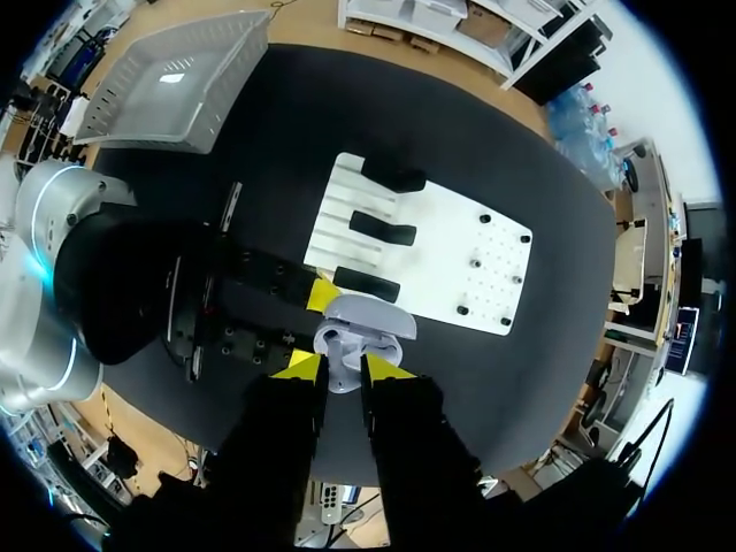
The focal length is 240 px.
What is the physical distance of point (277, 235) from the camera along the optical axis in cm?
26.6

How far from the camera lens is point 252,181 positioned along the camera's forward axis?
0.26 metres

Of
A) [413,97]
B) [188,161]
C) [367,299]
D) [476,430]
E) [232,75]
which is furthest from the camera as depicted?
[476,430]

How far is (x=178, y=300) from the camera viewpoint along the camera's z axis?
11.2 cm

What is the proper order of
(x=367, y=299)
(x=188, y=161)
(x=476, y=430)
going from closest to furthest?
(x=367, y=299), (x=188, y=161), (x=476, y=430)

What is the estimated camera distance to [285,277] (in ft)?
0.41

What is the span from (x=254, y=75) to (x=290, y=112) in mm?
103

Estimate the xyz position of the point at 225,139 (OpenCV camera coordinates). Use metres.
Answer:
(-0.165, -0.167, 0.253)

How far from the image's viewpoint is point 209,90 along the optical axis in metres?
0.18

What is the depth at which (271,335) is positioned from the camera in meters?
0.13

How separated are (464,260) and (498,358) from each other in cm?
16.5

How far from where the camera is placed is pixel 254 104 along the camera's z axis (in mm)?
253

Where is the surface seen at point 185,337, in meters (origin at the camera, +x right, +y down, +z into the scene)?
(-0.099, 0.041, 0.115)

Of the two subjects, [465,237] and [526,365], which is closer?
[465,237]

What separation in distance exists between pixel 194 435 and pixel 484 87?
1948mm

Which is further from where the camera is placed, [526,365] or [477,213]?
[526,365]

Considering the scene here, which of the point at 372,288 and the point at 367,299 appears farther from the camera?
the point at 372,288

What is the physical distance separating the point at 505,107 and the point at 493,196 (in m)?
1.43

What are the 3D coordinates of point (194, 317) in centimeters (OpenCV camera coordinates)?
(-9.0, 2.8, 11.6)

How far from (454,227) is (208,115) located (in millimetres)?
329

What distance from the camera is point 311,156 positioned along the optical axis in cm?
26.5

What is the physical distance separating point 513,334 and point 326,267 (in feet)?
0.94

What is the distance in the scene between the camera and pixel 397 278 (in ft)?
0.89
